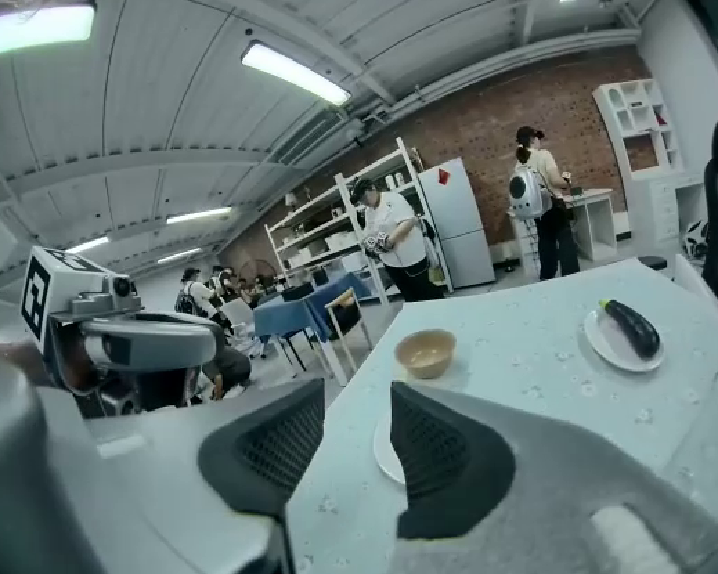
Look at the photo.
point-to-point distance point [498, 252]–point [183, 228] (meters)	6.2
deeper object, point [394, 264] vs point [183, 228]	point [183, 228]
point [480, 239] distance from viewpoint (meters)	2.1
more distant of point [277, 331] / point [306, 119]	point [306, 119]
